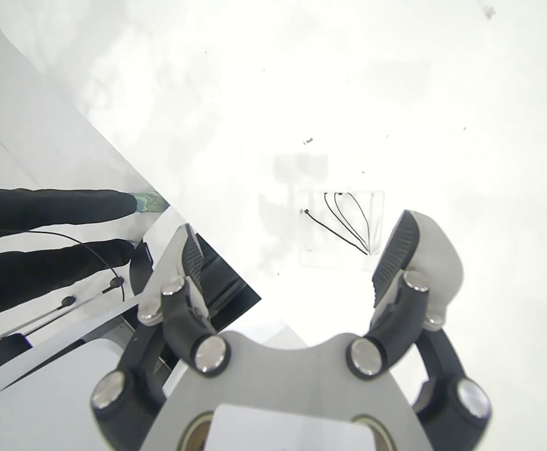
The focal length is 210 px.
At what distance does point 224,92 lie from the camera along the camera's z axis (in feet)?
0.84

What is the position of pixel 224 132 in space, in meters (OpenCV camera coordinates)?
(-0.065, -0.126, 0.271)

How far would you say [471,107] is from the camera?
189 millimetres

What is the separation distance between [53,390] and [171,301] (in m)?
0.37

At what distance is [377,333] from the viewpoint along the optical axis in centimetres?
6.2

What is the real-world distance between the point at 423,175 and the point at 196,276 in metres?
0.26

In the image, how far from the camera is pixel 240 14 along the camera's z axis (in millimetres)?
227

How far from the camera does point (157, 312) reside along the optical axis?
83mm

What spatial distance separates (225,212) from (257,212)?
1.97 inches

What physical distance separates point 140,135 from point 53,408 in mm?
363

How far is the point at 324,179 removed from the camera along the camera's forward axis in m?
0.25

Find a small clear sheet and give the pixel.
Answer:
(316, 254)

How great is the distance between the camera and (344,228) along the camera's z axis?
0.26 m

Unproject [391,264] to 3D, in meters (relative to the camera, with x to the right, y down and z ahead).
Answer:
(0.050, 0.016, 0.083)

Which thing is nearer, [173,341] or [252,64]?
[173,341]

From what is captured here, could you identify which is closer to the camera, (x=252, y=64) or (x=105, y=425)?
(x=105, y=425)

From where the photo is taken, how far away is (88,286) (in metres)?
1.44

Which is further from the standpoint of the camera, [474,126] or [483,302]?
[483,302]
